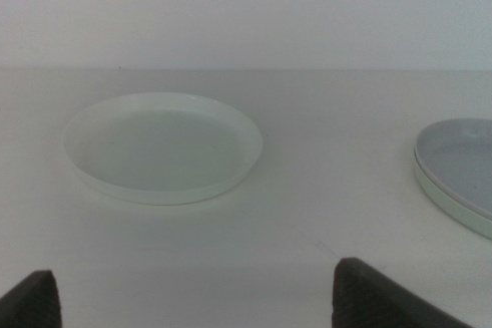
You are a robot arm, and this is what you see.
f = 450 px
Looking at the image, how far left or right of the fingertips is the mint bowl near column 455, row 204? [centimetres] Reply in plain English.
Measured left/right from the fingertips, the mint bowl near column 455, row 204 sits 20.8 centimetres right.
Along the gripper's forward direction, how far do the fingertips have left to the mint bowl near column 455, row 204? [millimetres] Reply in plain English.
Looking down the gripper's axis, the fingertips are behind the mint bowl near column 455, row 204 by 229 millimetres.
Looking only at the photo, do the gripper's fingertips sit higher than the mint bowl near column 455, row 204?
No.
